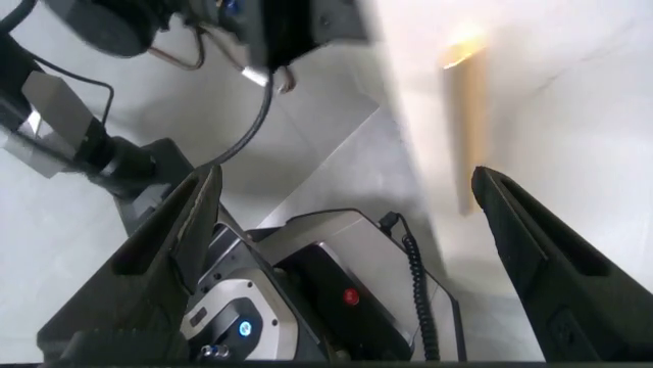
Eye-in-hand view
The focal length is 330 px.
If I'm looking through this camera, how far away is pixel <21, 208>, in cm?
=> Roughly 58.8 centimetres.
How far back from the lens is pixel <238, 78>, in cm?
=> 72.8 centimetres or so.
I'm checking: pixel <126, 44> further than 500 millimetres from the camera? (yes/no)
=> no
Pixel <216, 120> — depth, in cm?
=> Close to 76.9 centimetres.
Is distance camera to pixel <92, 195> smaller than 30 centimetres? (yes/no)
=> no
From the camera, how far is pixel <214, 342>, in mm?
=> Approximately 521 millimetres.
